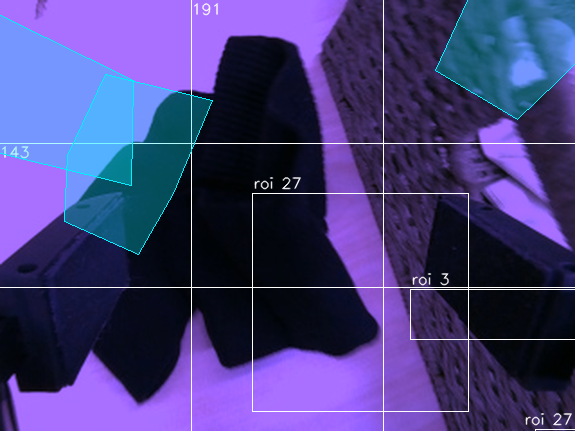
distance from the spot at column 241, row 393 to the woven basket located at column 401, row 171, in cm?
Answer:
14
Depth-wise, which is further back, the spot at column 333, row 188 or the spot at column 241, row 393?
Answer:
spot at column 333, row 188
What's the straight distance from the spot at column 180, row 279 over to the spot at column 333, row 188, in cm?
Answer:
10
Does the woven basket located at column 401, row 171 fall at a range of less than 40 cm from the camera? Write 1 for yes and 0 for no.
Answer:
1
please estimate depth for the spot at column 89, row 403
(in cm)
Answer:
17
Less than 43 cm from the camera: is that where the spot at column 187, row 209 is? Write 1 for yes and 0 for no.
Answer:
1
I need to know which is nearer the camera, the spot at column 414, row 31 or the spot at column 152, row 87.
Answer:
spot at column 414, row 31
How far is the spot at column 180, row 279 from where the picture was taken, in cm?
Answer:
19
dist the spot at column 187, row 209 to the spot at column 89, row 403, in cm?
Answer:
10
